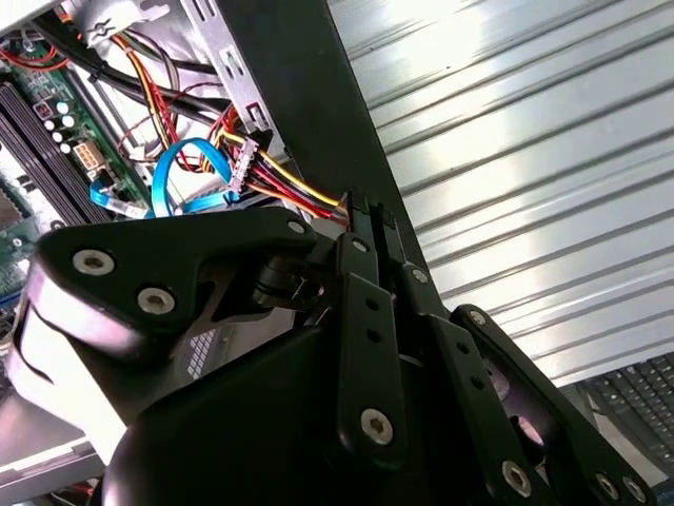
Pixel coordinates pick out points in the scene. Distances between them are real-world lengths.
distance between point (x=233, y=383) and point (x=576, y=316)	45.3 centimeters
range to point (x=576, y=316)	43.1 centimeters
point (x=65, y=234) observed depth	7.4 centimeters
